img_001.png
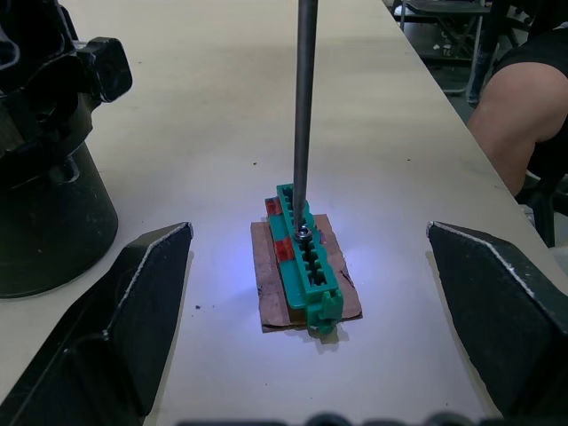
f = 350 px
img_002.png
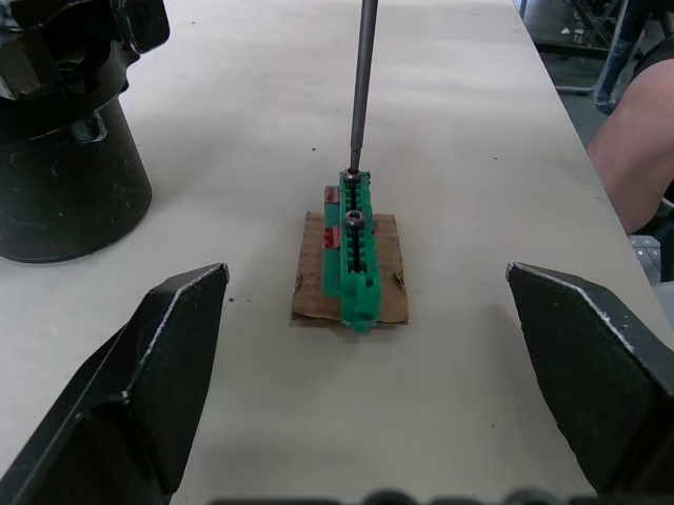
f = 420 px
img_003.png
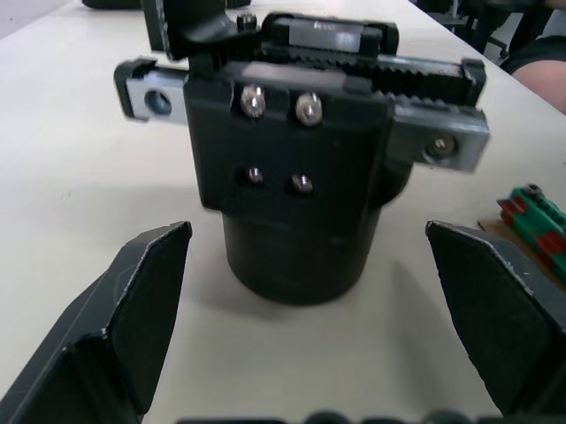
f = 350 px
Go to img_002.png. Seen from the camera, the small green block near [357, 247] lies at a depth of 0.098 meters.
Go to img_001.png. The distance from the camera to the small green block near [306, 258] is 0.097 meters.
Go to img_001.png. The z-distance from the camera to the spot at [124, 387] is 0.062 meters.
